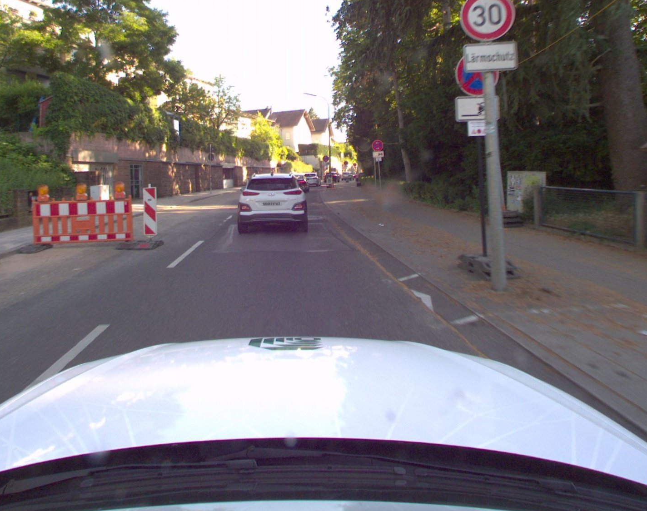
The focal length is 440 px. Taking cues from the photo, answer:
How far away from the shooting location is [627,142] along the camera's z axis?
10.1 meters

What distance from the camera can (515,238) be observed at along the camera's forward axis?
8.82m

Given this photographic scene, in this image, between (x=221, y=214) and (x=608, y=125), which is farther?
(x=221, y=214)

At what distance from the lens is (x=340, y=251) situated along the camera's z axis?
8623 millimetres

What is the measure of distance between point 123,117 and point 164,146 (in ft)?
21.5

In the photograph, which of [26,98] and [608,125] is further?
[26,98]

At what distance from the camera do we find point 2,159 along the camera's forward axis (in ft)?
53.0

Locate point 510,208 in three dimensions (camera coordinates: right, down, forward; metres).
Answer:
(4.45, -1.17, 11.15)

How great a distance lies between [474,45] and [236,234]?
751 cm

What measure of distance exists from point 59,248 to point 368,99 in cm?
2561

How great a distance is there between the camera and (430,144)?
1595 cm

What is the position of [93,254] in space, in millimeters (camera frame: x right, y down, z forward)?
(-4647, -6, 8578)

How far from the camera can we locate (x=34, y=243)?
9.50 metres

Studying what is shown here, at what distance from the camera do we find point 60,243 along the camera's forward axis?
32.3ft

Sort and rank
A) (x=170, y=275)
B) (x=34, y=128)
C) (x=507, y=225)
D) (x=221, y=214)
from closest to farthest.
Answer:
(x=170, y=275) → (x=507, y=225) → (x=221, y=214) → (x=34, y=128)

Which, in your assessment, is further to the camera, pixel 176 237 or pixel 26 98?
pixel 26 98

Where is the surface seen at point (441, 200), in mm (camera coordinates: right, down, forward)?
(3878, -1875, 15181)

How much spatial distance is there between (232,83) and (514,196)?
41.0 m

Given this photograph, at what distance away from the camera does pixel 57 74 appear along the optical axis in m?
17.8

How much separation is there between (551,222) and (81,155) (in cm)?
1901

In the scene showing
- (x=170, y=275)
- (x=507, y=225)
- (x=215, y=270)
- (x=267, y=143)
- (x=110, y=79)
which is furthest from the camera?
(x=267, y=143)

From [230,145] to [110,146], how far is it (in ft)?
84.5

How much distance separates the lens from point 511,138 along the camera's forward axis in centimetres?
1213
